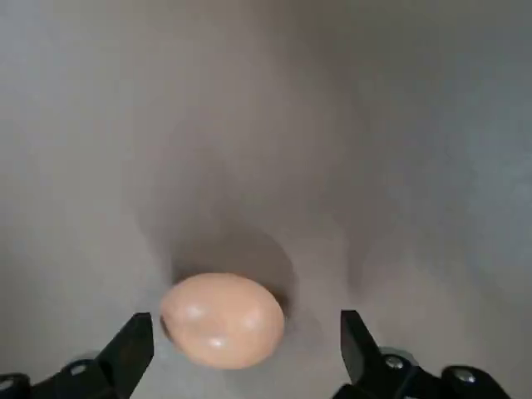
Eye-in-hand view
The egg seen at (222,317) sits 2 centimetres from the gripper's fingertips.
